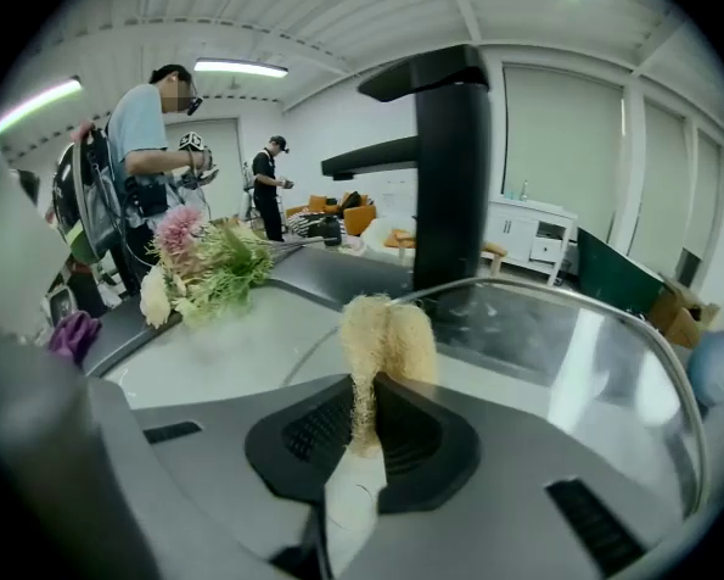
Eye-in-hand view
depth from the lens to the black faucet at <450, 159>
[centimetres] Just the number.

9.0

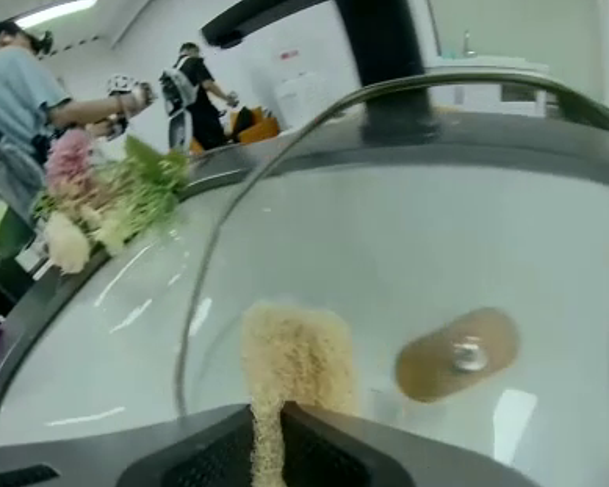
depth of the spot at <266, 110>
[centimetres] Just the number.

273.3

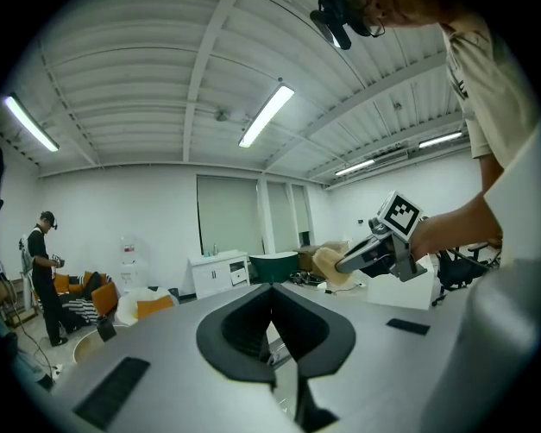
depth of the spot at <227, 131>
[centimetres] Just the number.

193.2

